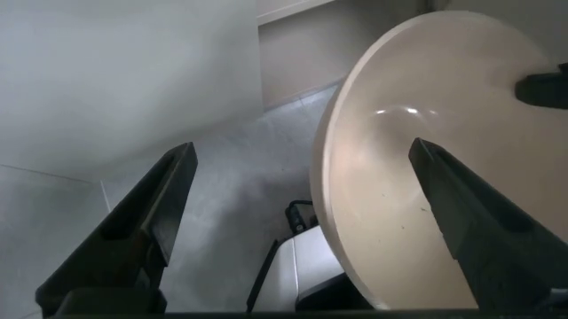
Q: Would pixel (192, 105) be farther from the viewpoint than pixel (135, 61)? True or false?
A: True.
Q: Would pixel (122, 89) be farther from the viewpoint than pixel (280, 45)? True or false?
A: False.
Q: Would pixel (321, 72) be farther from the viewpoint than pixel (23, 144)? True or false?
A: True.
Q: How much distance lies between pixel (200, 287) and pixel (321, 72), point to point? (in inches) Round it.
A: 23
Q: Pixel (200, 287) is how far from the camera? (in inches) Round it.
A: 27
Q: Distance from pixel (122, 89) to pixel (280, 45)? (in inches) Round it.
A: 17
